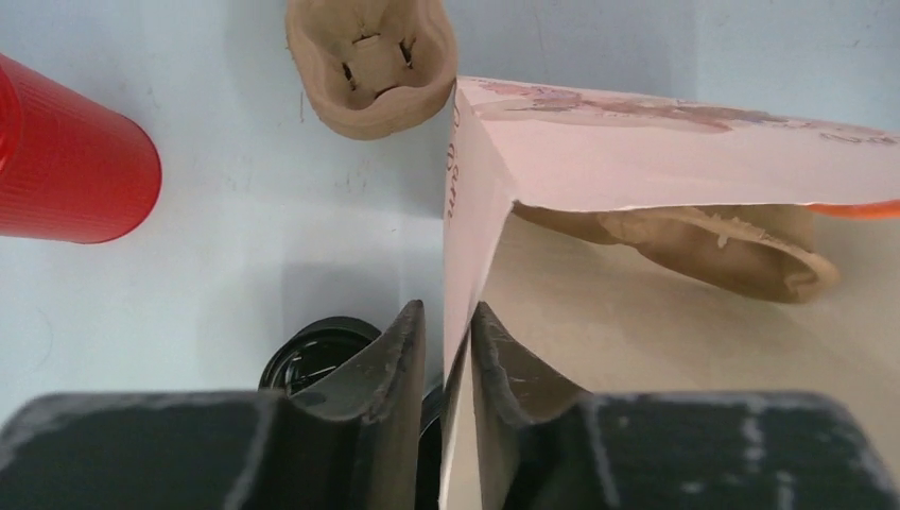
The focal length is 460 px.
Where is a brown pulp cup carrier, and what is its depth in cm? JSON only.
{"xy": [373, 47], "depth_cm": 34.0}
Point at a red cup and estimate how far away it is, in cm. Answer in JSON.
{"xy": [80, 159], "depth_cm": 27.2}
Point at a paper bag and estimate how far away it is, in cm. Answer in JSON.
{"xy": [636, 275], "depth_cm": 32.9}
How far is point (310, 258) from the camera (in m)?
0.365
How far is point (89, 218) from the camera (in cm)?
30.2
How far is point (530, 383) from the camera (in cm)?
8.1
